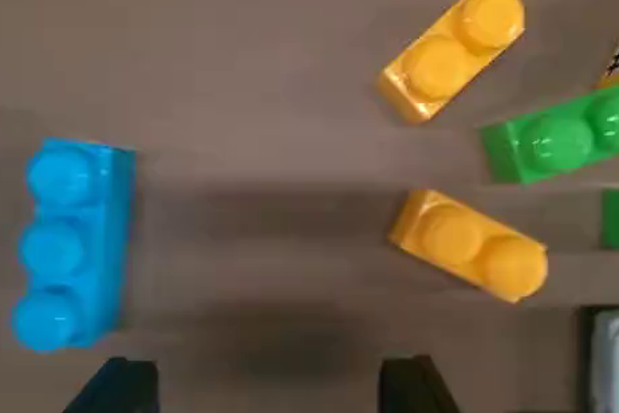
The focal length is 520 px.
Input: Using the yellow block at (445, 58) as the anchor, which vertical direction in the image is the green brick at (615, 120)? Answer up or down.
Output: down
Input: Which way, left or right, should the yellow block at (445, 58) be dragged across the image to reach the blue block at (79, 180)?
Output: left
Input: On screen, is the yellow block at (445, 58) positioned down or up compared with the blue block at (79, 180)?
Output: up
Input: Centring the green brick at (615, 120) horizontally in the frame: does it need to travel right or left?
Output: left
